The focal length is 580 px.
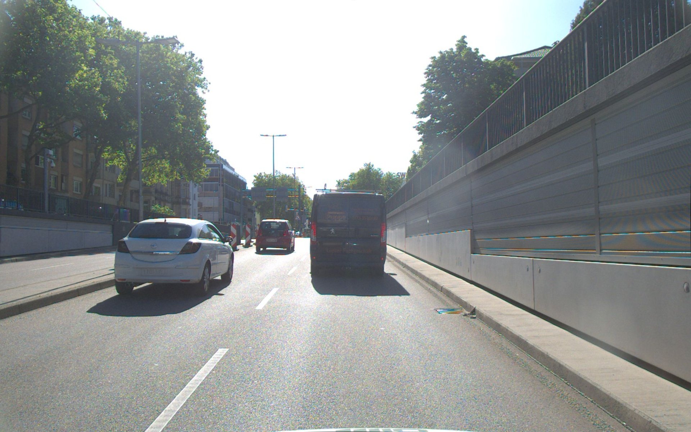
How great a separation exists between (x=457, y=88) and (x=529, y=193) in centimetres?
3988

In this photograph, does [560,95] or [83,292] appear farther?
[83,292]

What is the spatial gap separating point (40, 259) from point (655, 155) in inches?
1042

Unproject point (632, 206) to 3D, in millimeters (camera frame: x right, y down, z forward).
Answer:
(2832, -57, 5850)

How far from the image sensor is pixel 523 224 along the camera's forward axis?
362 inches

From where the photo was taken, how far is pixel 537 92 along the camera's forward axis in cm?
919

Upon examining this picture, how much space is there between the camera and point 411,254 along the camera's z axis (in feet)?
74.8

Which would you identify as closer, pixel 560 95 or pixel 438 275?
pixel 560 95

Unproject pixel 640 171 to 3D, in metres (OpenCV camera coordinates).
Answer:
(2.82, -0.38, 5.68)

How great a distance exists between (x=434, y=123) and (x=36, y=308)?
140ft

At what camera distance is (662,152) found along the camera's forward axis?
5.32m

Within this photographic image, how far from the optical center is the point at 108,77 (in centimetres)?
3879

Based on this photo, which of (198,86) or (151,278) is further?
(198,86)

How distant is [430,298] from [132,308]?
5.47 m

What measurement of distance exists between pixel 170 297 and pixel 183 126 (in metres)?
44.1

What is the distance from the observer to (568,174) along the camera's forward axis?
7.45 m

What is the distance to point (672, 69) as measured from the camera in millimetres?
4940

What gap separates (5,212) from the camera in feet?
79.1

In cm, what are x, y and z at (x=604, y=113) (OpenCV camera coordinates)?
(280, -104, 642)

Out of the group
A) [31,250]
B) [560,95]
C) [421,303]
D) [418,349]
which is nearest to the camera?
[418,349]

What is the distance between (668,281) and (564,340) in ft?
5.80

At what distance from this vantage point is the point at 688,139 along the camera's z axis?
4.90 m

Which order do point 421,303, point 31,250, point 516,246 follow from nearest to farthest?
point 516,246
point 421,303
point 31,250
